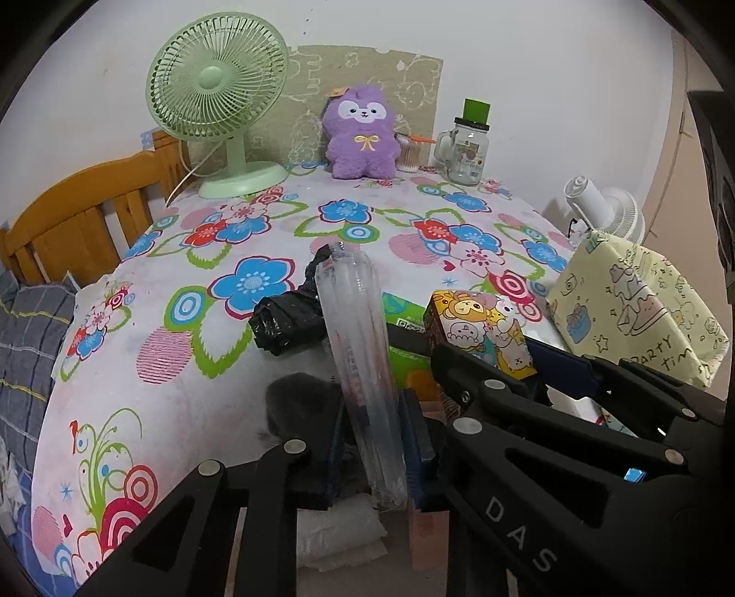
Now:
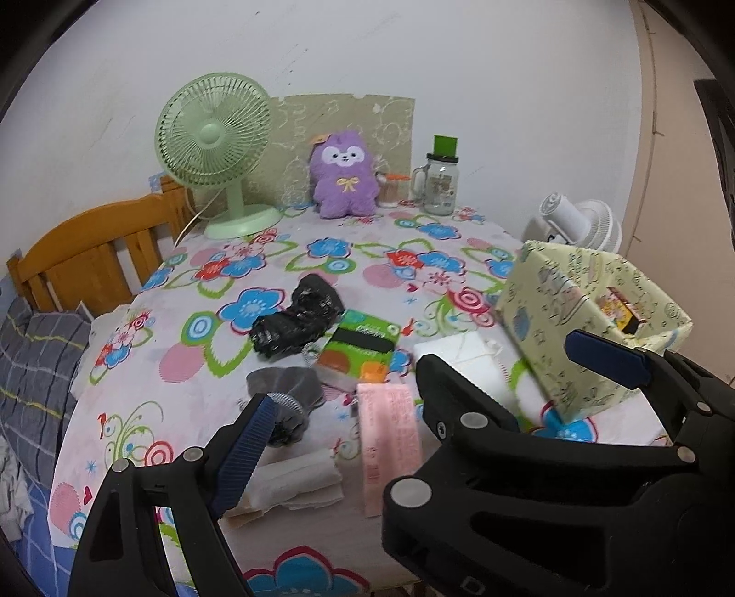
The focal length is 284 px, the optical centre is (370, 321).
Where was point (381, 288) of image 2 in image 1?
[413, 263]
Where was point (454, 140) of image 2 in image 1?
[486, 107]
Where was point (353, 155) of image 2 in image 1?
[373, 111]
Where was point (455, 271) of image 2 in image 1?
[492, 250]
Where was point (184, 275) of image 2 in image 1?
[173, 240]
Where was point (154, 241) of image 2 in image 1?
[145, 203]
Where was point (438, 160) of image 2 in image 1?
[468, 126]
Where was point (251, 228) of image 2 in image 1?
[253, 186]
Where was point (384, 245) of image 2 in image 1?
[409, 213]
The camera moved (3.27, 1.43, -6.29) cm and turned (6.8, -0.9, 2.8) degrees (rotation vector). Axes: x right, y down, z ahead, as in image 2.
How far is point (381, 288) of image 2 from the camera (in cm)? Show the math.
In image 1: (413, 263)
Lens distortion: small
Corrected for the turn = (413, 263) rotated by (-6.8, 0.9, -2.8) degrees = (415, 295)
Disparity in x = 415 − 381 = 34 px
Pixels from centre = 415 − 370 = 45 px
Depth = (focal length × move right − pixels from centre × move ahead) ÷ disparity = (284 × 3.27 − 45 × (-6.29)) ÷ 34 = (928.68 − (-283.05)) ÷ 34 = 1211.73 ÷ 34 = 35.6 cm
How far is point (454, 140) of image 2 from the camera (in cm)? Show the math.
In image 1: (486, 107)
Lens distortion: too large to triangulate
Estimated depth ≈ 51.2 cm
